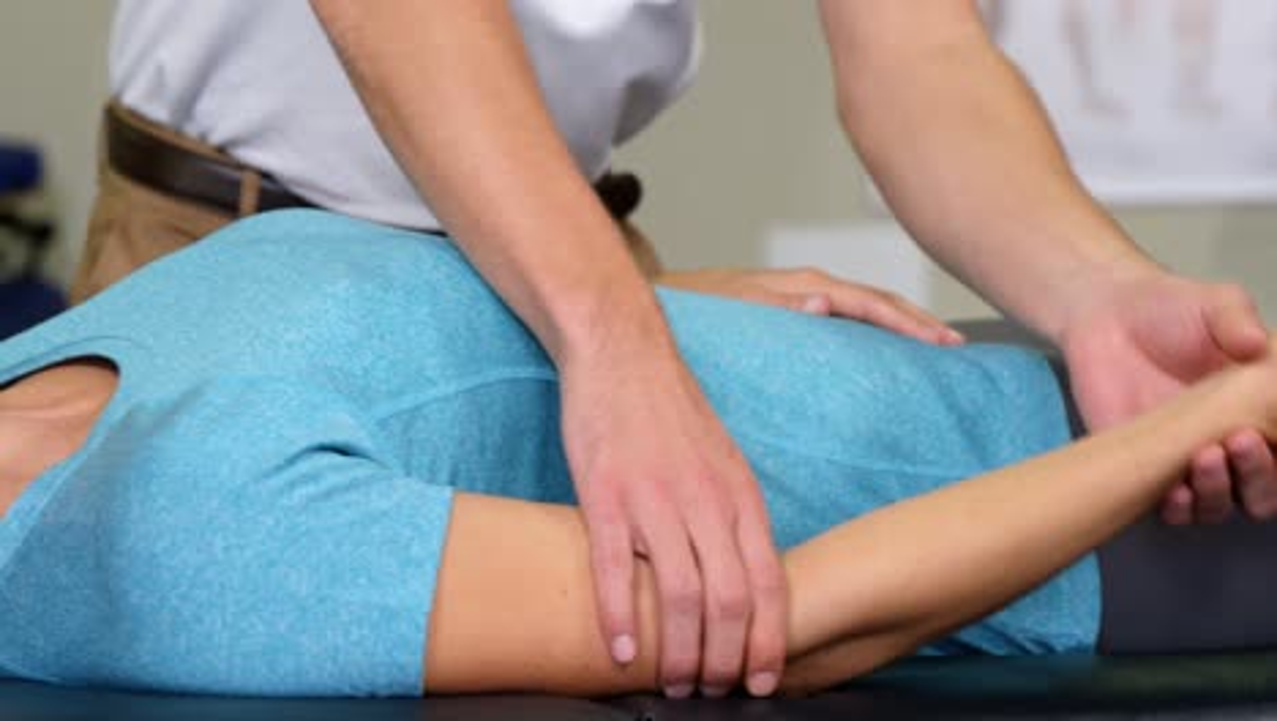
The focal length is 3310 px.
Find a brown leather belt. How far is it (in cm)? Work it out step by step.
Location: (230, 176)
Edges: (110, 159), (634, 208)
Size in pixels = √((634 − 110)² + (208 − 159)²) = 526 px
Real size ≈ 35.0 cm
Distance = focal length × real size ÷ size in pixels = 3310 × 35.0 ÷ 526 = 220.2 cm
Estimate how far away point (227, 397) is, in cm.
160.5
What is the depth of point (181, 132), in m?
2.21
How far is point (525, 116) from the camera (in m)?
1.75
